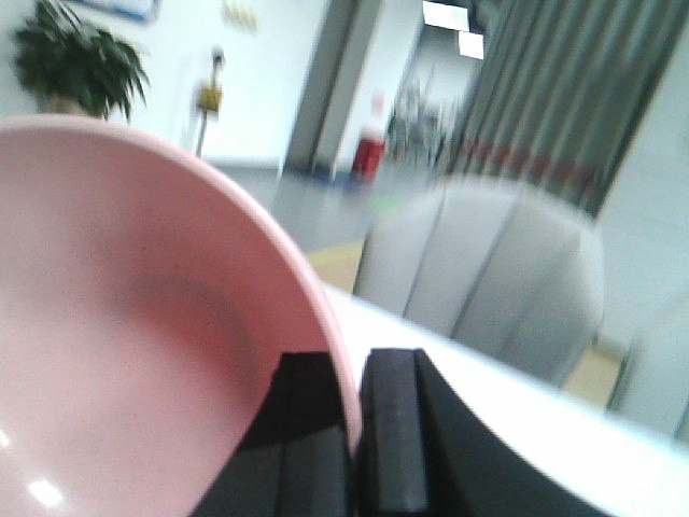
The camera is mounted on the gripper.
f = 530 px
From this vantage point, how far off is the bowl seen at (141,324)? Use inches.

about 6.1 inches

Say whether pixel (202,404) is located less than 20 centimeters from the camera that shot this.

yes

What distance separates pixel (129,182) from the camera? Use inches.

about 4.9 inches

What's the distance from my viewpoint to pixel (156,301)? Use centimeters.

about 15.2 centimeters

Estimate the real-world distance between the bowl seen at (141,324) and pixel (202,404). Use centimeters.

about 2.9 centimeters

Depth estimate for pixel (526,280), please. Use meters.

about 1.045 meters

